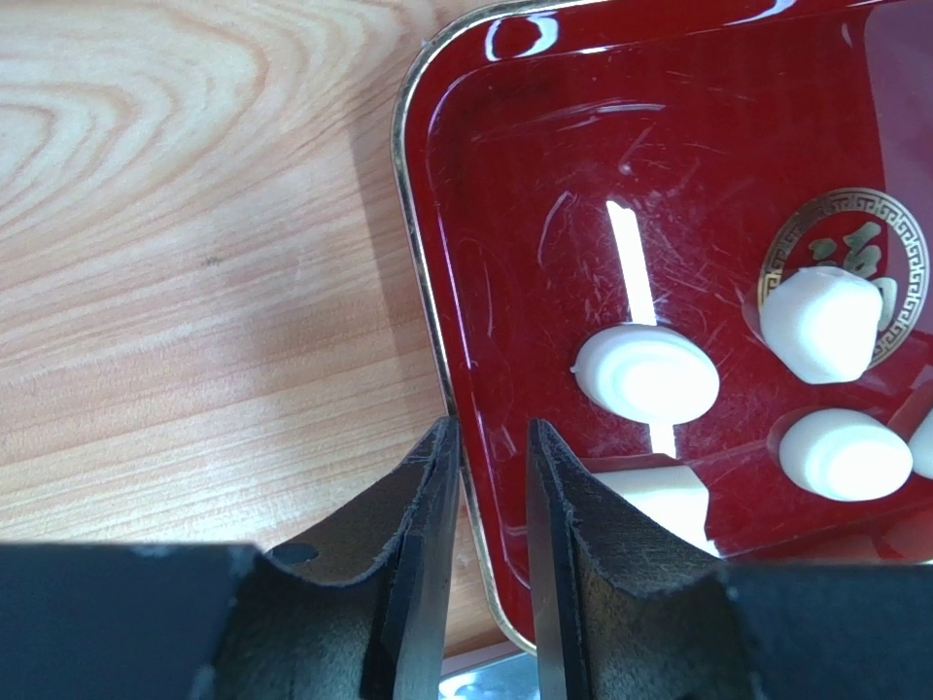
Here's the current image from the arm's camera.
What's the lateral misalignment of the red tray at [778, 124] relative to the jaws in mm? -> 76 millimetres right.
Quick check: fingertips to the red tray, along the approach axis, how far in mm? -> 76 millimetres forward.
